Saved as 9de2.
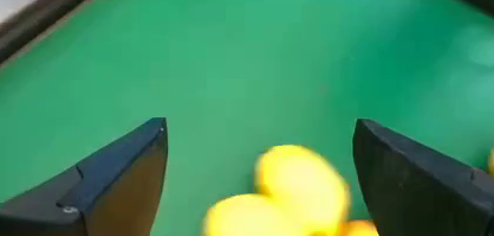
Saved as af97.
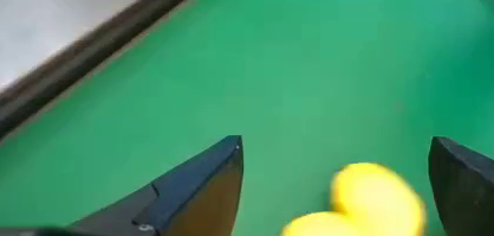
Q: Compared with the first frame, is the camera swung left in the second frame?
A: yes
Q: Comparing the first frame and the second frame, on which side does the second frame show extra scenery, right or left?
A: left
